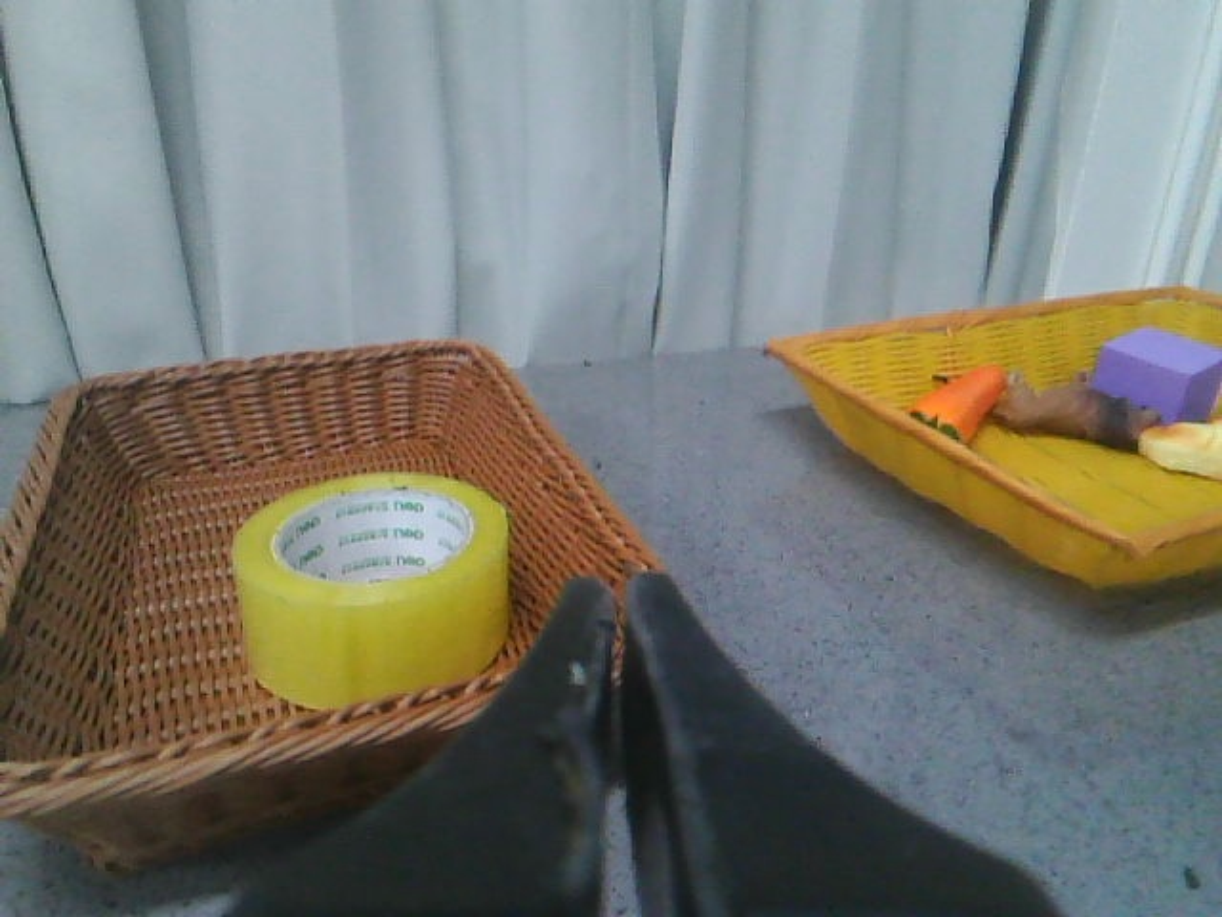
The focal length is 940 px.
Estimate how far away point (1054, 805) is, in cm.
35.8
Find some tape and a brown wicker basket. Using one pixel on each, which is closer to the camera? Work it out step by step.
Tape: pixel (422, 616), depth ~ 35.1 cm
Brown wicker basket: pixel (146, 753), depth ~ 27.2 cm
Depths: 27.2 < 35.1
Closer to the camera: brown wicker basket
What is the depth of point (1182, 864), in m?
0.335
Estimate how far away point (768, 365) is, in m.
0.778
